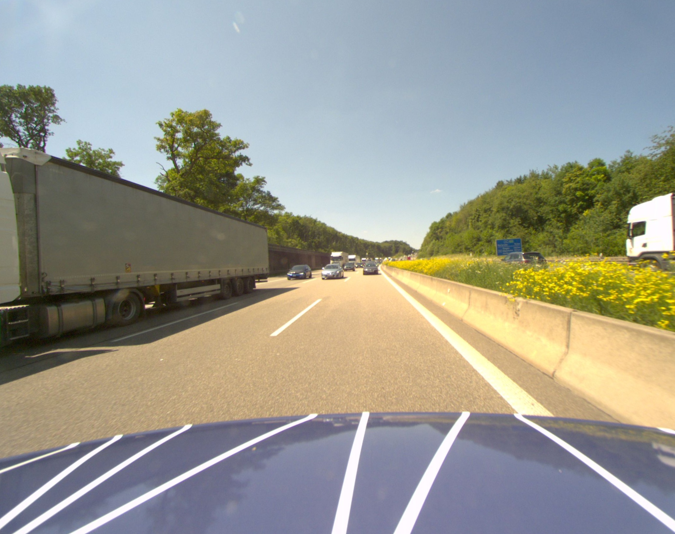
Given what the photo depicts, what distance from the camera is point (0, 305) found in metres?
6.06

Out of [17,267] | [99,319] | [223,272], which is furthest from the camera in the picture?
[223,272]

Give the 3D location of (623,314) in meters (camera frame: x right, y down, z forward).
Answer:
(3.15, 0.52, 2.95)

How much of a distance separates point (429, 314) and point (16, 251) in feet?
30.6

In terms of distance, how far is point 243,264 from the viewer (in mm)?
16174

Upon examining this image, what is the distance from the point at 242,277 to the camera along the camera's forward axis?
15924 millimetres

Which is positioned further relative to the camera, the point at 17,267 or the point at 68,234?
the point at 68,234

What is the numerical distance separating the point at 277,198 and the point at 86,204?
174ft

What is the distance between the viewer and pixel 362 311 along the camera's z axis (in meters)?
9.83

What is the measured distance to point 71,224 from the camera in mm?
7327

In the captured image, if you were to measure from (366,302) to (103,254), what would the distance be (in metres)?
8.14

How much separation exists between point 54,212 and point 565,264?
20.2 m

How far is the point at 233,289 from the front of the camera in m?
15.3

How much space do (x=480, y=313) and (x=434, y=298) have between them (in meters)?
4.23

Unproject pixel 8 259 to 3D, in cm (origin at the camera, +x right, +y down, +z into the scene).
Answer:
(-610, -13, 621)

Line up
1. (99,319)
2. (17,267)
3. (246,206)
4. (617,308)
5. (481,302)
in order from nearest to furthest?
(617,308), (481,302), (17,267), (99,319), (246,206)

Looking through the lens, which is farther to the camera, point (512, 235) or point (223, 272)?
point (512, 235)

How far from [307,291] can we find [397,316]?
9.48 metres

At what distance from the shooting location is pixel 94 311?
310 inches

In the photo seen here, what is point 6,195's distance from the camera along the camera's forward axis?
6.23 m

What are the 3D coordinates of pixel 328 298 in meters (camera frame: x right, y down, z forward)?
(-0.33, 1.45, 13.92)

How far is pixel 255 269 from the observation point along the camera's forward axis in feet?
57.9

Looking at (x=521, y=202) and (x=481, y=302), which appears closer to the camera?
(x=481, y=302)
